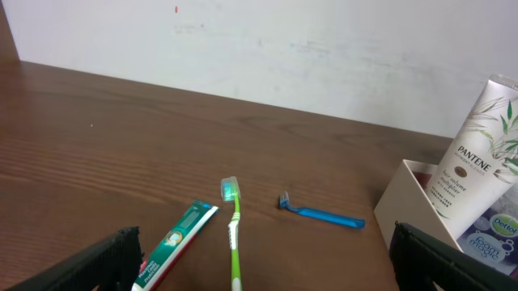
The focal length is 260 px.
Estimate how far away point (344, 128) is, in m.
0.579
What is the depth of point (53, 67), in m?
0.583
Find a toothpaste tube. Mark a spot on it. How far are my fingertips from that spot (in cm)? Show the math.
Where the fingertips would meet: at (258, 239), depth ~ 9.5 cm
Toothpaste tube: at (166, 254), depth ~ 24.0 cm
Forward = object depth - fingertip depth = 24.0 - 9.5 = 14.5 cm
Right of the fingertips ~ -8.6 cm
Down from the fingertips ~ 6.6 cm
Distance = sqrt(forward**2 + right**2 + down**2) = sqrt(14.5**2 + (-8.6)**2 + 6.6**2) = 18.1 cm
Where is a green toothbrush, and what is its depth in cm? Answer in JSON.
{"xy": [231, 194], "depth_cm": 33.1}
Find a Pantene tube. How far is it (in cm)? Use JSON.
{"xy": [475, 175], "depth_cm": 22.7}
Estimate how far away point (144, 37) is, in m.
0.548
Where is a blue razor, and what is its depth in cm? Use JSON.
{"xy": [353, 222], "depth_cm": 32.9}
